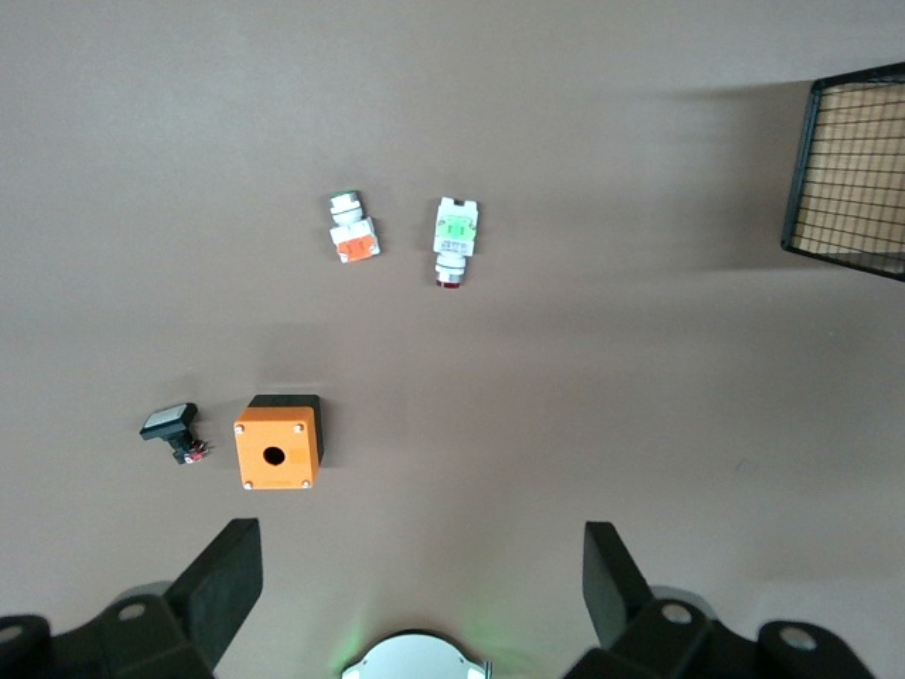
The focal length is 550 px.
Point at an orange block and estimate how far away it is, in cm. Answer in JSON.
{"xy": [277, 430], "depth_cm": 53.3}
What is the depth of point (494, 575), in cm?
67.9
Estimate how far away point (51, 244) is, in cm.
52.4
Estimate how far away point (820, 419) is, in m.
0.623
